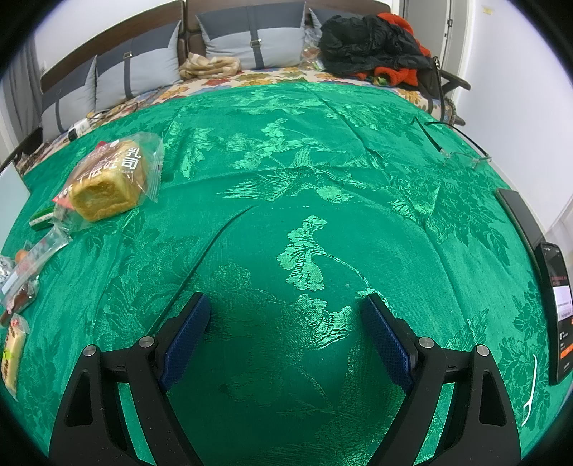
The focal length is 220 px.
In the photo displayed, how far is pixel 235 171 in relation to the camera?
0.634 ft

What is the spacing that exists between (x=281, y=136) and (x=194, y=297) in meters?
0.199

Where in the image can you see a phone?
[557, 308]

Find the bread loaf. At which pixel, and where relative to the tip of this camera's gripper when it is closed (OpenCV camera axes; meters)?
(111, 183), offset (-0.145, -0.082, 0.011)

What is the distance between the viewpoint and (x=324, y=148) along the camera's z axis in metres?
0.218

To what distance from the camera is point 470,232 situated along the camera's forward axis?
148 mm

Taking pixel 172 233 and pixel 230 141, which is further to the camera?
pixel 230 141

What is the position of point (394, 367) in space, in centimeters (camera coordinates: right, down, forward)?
(4.4, 5.2, 6.9)

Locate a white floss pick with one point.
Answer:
(533,379)

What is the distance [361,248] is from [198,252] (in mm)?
108

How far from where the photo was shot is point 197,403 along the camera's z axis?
84 millimetres

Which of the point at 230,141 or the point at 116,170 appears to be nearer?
the point at 116,170

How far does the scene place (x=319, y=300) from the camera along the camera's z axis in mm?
120

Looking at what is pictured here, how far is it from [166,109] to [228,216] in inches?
14.05

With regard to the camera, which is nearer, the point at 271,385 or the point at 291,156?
the point at 271,385

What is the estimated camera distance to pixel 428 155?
8.91 inches

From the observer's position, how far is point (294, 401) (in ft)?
0.286

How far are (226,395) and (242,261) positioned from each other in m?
0.080

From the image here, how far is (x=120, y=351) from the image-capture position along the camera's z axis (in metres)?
0.062

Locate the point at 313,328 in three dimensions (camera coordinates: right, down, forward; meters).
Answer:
(0.016, 0.049, 0.111)
